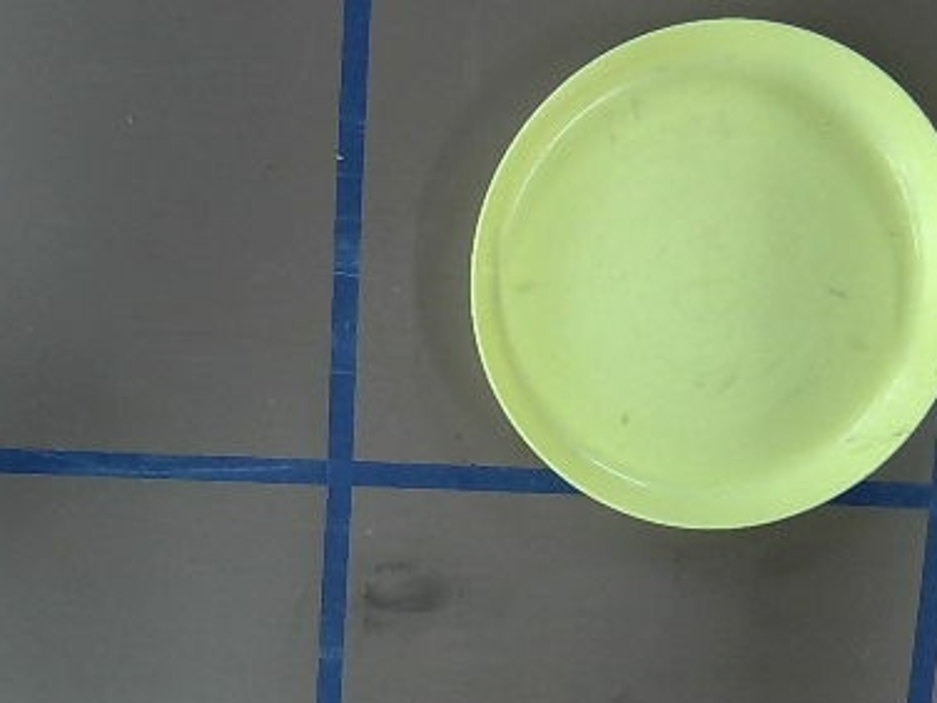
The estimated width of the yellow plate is seven inches.
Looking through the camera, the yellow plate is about seventeen inches away.
